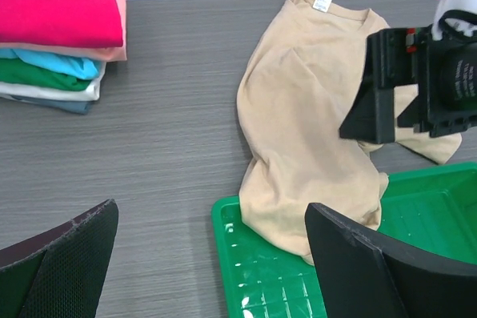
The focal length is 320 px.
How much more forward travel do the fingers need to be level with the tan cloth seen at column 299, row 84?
Around 29.5 centimeters
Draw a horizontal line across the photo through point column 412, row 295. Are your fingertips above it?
Yes
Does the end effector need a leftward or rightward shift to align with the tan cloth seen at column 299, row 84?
Right
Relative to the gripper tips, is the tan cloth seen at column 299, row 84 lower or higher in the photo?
Higher
